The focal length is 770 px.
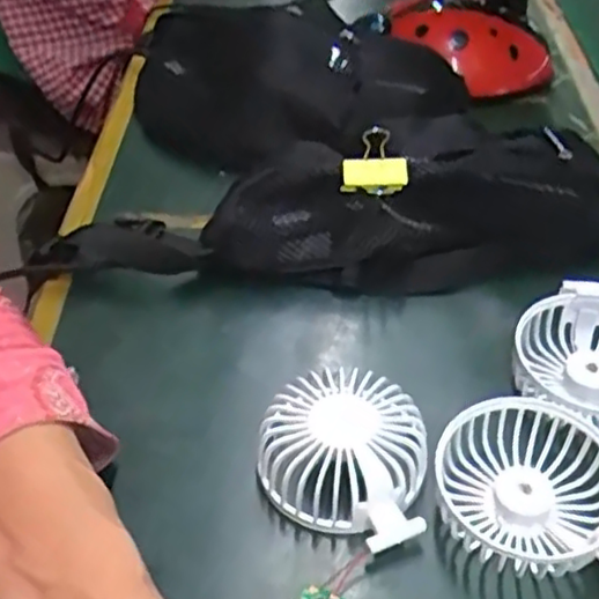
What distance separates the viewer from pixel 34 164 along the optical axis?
45.07 inches

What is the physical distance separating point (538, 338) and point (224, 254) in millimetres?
206

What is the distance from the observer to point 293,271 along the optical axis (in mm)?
502

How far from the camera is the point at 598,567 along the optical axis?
1.150 feet

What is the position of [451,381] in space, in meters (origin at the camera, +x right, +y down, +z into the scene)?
(0.094, 0.050, 0.470)

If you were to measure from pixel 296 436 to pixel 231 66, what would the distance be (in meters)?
0.37

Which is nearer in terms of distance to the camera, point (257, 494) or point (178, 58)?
point (257, 494)

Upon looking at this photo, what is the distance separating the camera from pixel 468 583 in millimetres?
359

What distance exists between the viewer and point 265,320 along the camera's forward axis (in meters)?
0.48

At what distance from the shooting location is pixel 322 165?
0.51 metres

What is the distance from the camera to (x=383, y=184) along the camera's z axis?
0.49 metres

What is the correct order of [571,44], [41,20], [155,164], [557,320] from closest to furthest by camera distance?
[557,320], [155,164], [571,44], [41,20]

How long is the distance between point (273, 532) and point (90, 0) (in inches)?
30.66

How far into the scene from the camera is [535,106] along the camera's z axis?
26.89 inches

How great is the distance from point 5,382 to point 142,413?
12.7cm

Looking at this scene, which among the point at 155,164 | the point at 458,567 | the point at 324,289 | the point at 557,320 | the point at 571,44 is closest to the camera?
the point at 458,567

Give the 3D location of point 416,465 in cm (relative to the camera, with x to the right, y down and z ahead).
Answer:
(5.8, 8.3, 37.9)

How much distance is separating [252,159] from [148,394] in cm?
22.0

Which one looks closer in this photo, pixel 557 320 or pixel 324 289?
pixel 557 320

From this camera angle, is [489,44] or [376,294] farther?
[489,44]

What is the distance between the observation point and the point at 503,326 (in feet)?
1.56

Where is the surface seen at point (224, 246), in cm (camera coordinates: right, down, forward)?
(-4.9, -3.5, 51.0)

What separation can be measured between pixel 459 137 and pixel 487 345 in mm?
149
